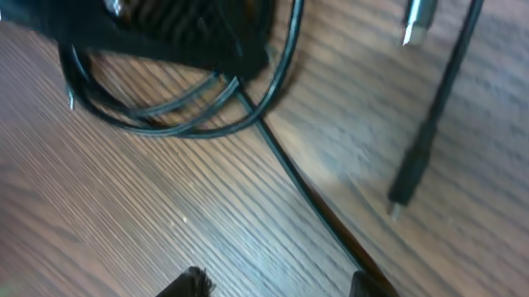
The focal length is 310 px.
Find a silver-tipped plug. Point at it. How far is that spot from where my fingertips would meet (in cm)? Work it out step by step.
Where the fingertips would meet: at (281, 286), depth ~ 9.5 cm
Silver-tipped plug: at (415, 29), depth ~ 12.4 cm
Ahead = object depth - fingertip depth = 12.4 - 9.5 = 2.9 cm
Right of the fingertips ~ 5.4 cm
Down from the fingertips ~ -9.2 cm
Total distance = sqrt(ahead**2 + right**2 + down**2) = sqrt(2.9**2 + 5.4**2 + (-9.2)**2) = 11.1 cm
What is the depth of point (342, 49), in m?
0.136
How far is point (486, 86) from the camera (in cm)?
11.9
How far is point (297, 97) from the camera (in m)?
0.147
